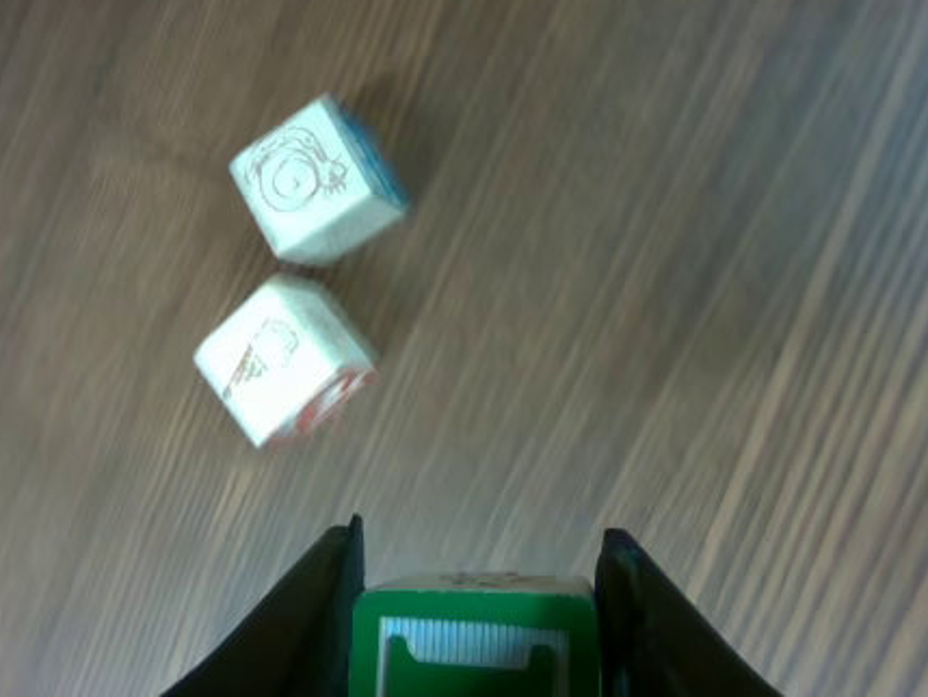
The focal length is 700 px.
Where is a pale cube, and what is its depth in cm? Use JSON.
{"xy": [321, 189], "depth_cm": 17.6}
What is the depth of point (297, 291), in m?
0.186
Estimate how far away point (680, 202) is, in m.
0.186
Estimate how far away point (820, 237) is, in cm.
17.8
